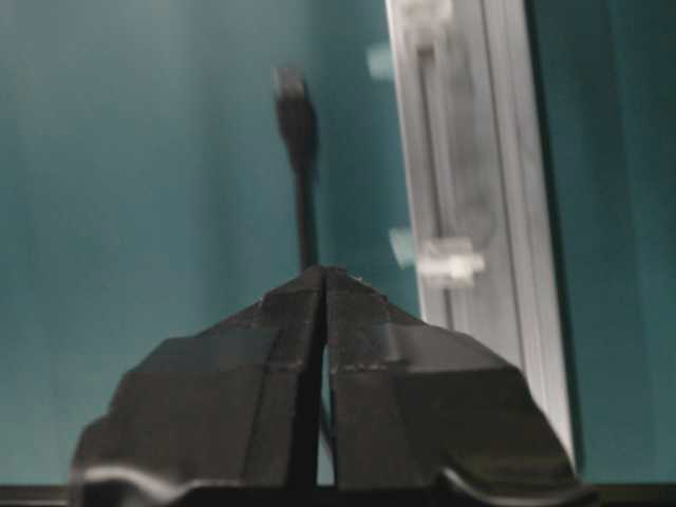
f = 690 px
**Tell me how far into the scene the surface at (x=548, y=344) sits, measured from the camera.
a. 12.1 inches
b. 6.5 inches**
a.

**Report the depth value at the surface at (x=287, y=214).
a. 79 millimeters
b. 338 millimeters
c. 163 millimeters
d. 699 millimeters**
b.

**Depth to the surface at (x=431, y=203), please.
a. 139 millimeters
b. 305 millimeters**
b.

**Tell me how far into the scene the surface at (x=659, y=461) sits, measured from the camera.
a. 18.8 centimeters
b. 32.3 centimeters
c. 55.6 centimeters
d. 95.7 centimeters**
b.

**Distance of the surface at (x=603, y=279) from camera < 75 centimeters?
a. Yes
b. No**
a.

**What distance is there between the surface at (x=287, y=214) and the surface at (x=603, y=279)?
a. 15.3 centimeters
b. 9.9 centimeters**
a.

